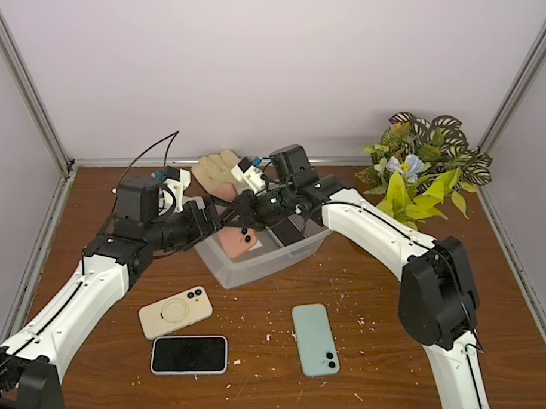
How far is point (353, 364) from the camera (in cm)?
87.4
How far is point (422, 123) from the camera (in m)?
0.961
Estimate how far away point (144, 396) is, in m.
0.845
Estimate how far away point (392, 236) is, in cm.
60.9
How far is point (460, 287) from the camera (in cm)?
57.7
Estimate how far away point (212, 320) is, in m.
0.938
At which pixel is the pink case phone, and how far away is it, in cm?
(236, 240), 85.5 cm
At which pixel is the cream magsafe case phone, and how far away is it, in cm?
(166, 317), 93.5 cm
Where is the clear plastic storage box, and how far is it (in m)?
(269, 253), 0.885 m
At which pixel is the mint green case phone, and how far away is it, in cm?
(316, 339), 90.4 cm
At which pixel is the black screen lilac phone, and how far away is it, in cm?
(171, 356), 89.1 cm
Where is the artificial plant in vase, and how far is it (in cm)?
(418, 168), 84.3 cm
